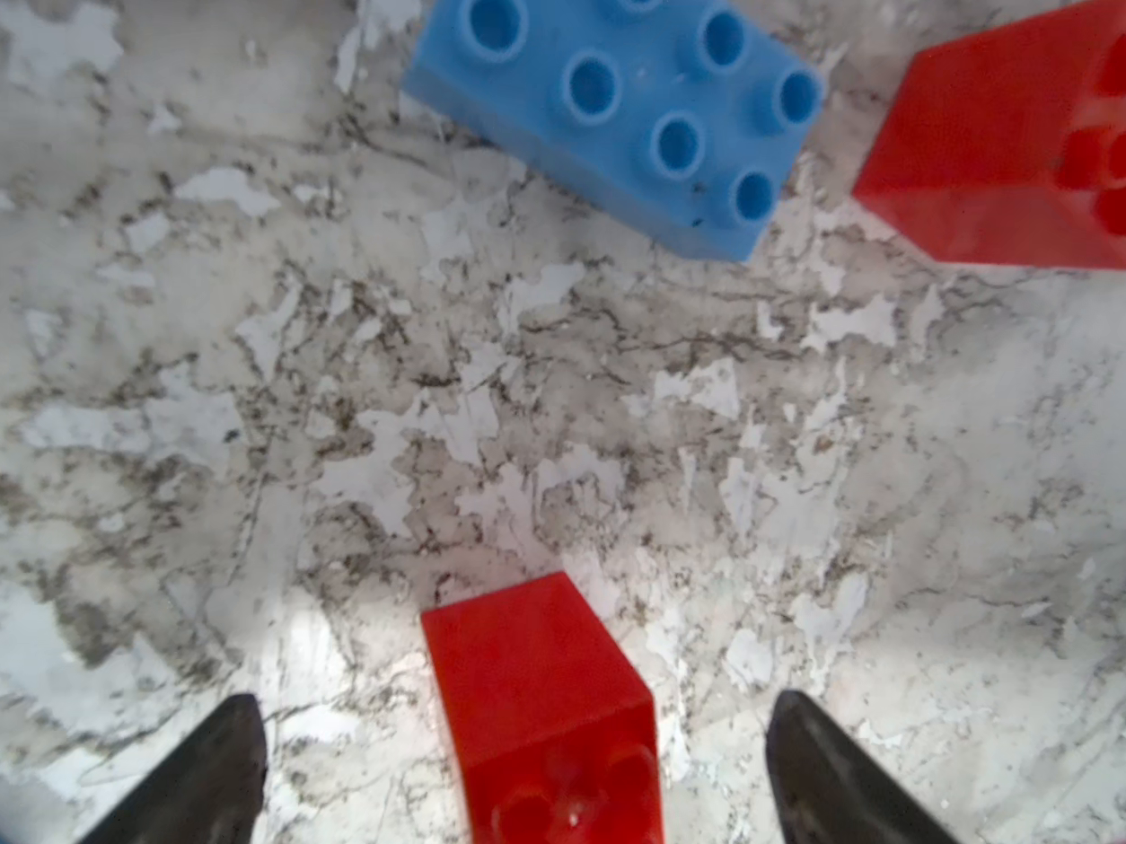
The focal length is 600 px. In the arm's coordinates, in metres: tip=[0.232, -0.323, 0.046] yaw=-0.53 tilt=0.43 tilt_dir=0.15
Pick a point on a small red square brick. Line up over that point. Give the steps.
Small red square brick: at (544, 721)
Spot straight below the gripper: (497, 702)
Gap right in the picture ≈ 0.007 m
Gap up in the picture ≈ -0.002 m
Picture right, in the arm's axes = (cos(yaw), sin(yaw)) = (cos(-0.53), sin(-0.53)) = (0.863, -0.506)
Picture up, in the arm's axes = (-sin(yaw), cos(yaw)) = (0.506, 0.863)
Move = gap right * picture right + gap up * picture up = 0.007 * (0.863, -0.506) + (-0.002) * (0.506, 0.863) = (0.005, -0.005) m
New position = tip + move = (0.232, -0.323) + (0.005, -0.005) = (0.237, -0.328) m
Length of the move = sqrt(0.005^2 + (-0.005)^2) = 0.007 m
Already lined up (within 0.02 m)? 0.007 < 0.02, so yes
